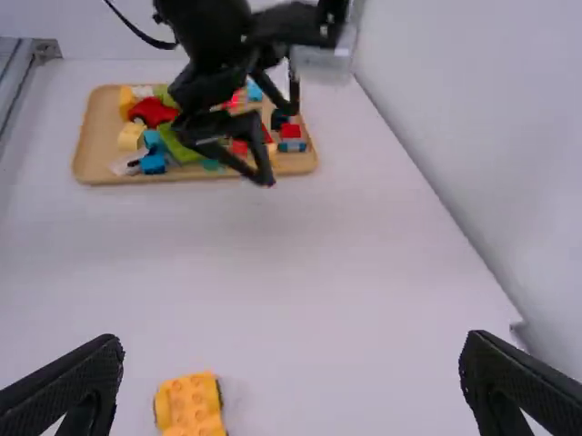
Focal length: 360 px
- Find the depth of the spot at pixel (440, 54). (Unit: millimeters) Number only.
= 589
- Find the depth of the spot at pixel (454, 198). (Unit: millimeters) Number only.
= 596
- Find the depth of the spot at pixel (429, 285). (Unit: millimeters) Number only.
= 476
